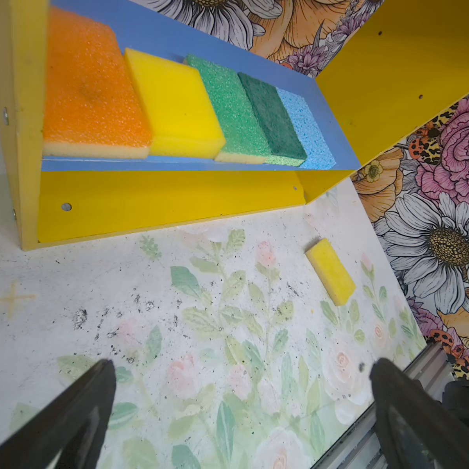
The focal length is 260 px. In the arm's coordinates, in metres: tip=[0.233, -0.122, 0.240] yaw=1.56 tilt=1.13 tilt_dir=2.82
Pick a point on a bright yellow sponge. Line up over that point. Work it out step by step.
Bright yellow sponge: pixel (188, 134)
Going straight down, the gripper lands at: (109, 398)
Error right in the image ≈ -0.016 m (as if seen from straight overhead; perspective puts the point's pixel right of the landing spot)
Error up in the image ≈ 0.172 m
Image right, in the arm's axes = (cos(yaw), sin(yaw)) = (cos(1.56), sin(1.56)) = (0.011, 1.000)
Image up, in the arm's axes = (-sin(yaw), cos(yaw)) = (-1.000, 0.011)
Move = error right · image right + error up · image up = -0.016 · (0.011, 1.000) + 0.172 · (-1.000, 0.011) = (-0.172, -0.014) m
Target = tip + move = (0.233, -0.122) + (-0.172, -0.014) = (0.061, -0.136) m
Distance to move = √((-0.172)² + (-0.014)²) = 0.173 m
Lined up to begin with (within 0.02 m)? 0.173 ≥ 0.02, so no
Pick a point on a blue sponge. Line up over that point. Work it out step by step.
Blue sponge: pixel (321, 160)
Going straight down, the gripper lands at: (109, 398)
Error right in the image ≈ 0.178 m
Error up in the image ≈ 0.264 m
Image right, in the arm's axes = (cos(yaw), sin(yaw)) = (cos(1.56), sin(1.56)) = (0.011, 1.000)
Image up, in the arm's axes = (-sin(yaw), cos(yaw)) = (-1.000, 0.011)
Move = error right · image right + error up · image up = 0.178 · (0.011, 1.000) + 0.264 · (-1.000, 0.011) = (-0.262, 0.181) m
Target = tip + move = (0.233, -0.122) + (-0.262, 0.181) = (-0.029, 0.059) m
Distance to move = √((-0.262)² + 0.181²) = 0.318 m
Lined up to begin with (within 0.02 m)? 0.318 ≥ 0.02, so no
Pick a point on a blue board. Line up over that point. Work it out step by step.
Blue board: pixel (151, 33)
Going straight down, the gripper lands at: (109, 398)
Error right in the image ≈ -0.066 m (as if seen from straight overhead; perspective puts the point's pixel right of the landing spot)
Error up in the image ≈ 0.311 m
Image right, in the arm's axes = (cos(yaw), sin(yaw)) = (cos(1.56), sin(1.56)) = (0.011, 1.000)
Image up, in the arm's axes = (-sin(yaw), cos(yaw)) = (-1.000, 0.011)
Move = error right · image right + error up · image up = -0.066 · (0.011, 1.000) + 0.311 · (-1.000, 0.011) = (-0.312, -0.063) m
Target = tip + move = (0.233, -0.122) + (-0.312, -0.063) = (-0.079, -0.185) m
Distance to move = √((-0.312)² + (-0.063)²) = 0.318 m
Lined up to begin with (within 0.02 m)? 0.318 ≥ 0.02, so no
